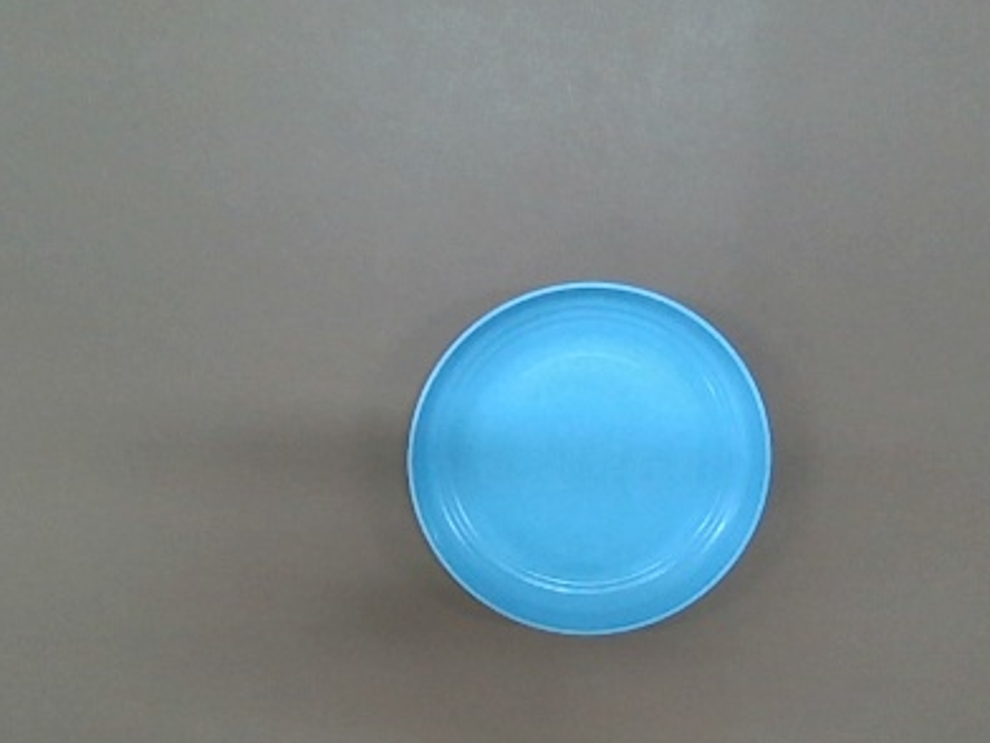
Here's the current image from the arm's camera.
(1) Quick check: width of the blue plate seen at (587, 428) in cm? No need to be exact.
Solution: 20 centimeters
(2) How far does the blue plate seen at (587, 428) lie from the point of view of this shot in cm? No need to be exact.
Solution: 54 centimeters
